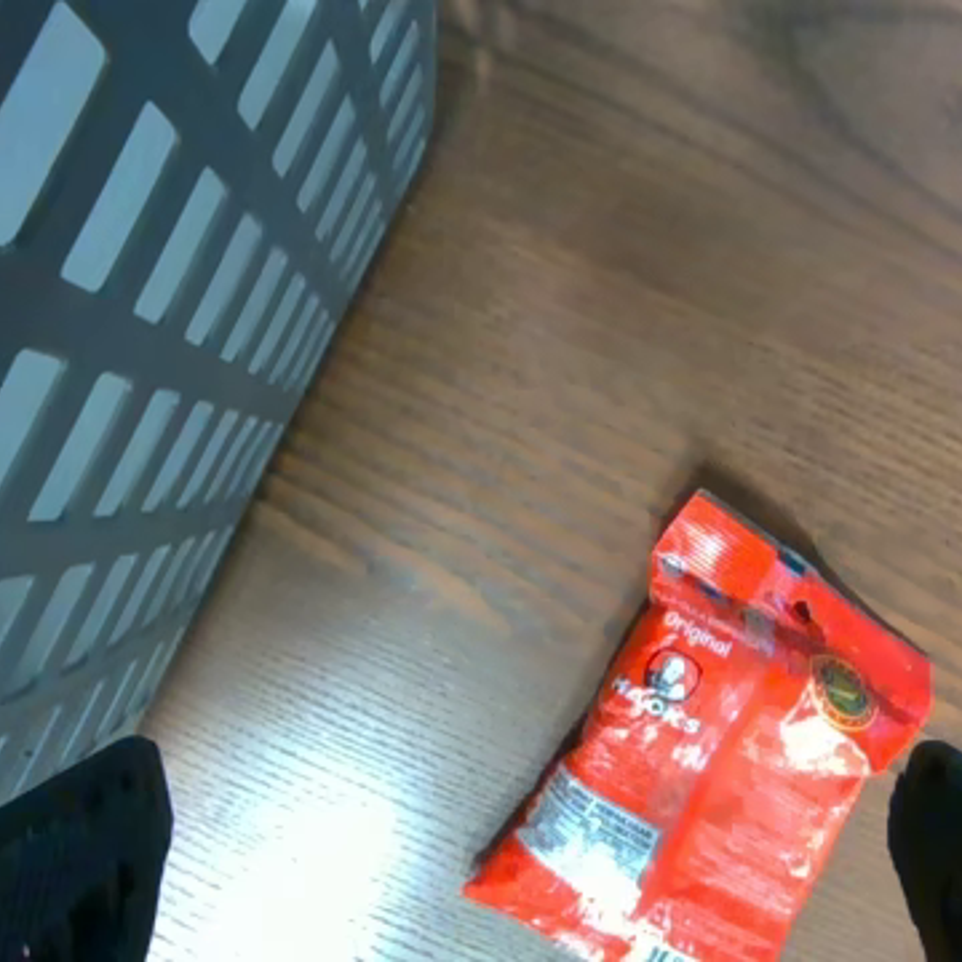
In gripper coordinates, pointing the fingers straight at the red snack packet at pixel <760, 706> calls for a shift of 79 millimetres right and 122 millimetres down.
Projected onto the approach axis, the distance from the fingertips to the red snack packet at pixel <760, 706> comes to 156 millimetres.
